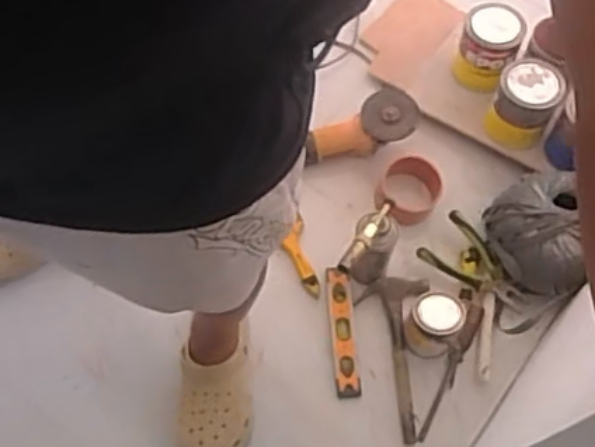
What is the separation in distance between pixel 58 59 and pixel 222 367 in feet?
2.715

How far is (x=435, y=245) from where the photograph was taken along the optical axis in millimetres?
1419

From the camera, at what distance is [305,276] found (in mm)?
1336

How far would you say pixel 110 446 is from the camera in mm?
1244

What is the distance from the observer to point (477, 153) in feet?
4.781

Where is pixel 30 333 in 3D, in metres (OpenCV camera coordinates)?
(-0.449, 0.185, 1.318)

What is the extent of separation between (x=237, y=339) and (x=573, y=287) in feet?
1.736

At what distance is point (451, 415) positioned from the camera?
1.285 m

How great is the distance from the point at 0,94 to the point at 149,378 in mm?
912

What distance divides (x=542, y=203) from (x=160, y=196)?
912 millimetres

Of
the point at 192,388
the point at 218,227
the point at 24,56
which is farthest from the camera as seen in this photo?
the point at 192,388

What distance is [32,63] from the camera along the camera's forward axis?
18.06 inches

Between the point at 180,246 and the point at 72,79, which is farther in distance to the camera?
the point at 180,246

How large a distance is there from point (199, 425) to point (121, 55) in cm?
84.0

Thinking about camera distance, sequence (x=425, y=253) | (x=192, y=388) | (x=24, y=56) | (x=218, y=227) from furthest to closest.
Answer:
(x=425, y=253)
(x=192, y=388)
(x=218, y=227)
(x=24, y=56)

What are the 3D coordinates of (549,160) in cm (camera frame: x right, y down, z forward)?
(42.8, -10.6, 137.3)

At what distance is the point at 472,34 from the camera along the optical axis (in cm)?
140.1

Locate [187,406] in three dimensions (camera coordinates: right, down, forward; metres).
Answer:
(-0.168, 0.280, 1.210)

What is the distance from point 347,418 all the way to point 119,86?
90.4 cm

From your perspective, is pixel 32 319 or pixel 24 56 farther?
pixel 32 319

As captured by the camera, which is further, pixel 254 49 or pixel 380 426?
pixel 380 426

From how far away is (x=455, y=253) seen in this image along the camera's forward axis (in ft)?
4.585

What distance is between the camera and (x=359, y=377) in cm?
128.3
